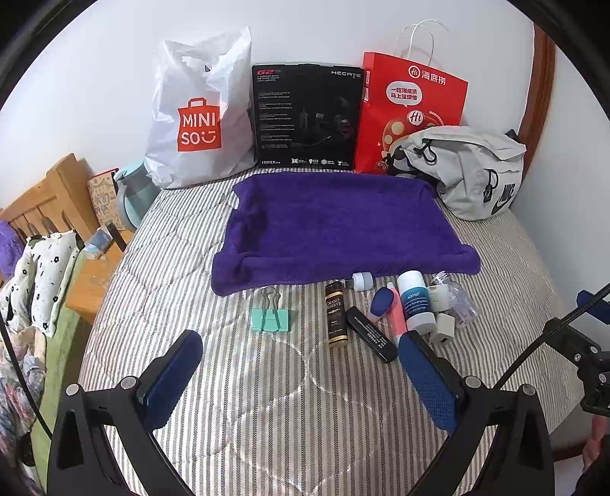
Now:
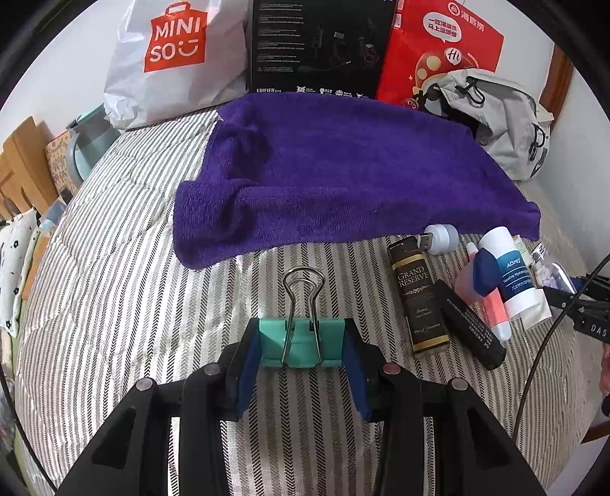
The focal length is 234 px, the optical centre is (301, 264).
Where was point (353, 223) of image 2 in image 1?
[303, 274]
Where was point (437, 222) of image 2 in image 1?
[360, 271]
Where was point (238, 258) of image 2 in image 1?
[244, 291]
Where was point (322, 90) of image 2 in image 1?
[311, 160]
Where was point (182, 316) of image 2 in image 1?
[214, 318]
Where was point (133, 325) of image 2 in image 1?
[186, 323]
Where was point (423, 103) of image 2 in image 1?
[392, 163]
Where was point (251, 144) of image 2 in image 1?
[252, 222]
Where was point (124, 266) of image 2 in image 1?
[180, 292]
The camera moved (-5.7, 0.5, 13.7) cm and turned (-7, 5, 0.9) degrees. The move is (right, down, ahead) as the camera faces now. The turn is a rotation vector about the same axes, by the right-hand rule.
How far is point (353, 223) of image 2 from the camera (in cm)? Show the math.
Same point in image 1: (303, 274)
Lens distortion: small
Corrected for the turn = (303, 274) rotated by (7, -5, -0.9) degrees = (282, 245)
Parallax in x = 282 - 353 = -71 px
Pixels from centre = 282 - 301 = -19 px
Depth = (focal length * move right - pixels from centre * move ahead) / parallax = (234 * (-5.7) - (-19) * 13.7) / (-71) = (-1333.8 - (-260.3)) / (-71) = -1073.5 / (-71) = 15.1 cm
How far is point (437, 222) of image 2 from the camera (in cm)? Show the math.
Same point in image 1: (360, 271)
Lens distortion: too large to triangulate
Depth ~ 15.6 cm
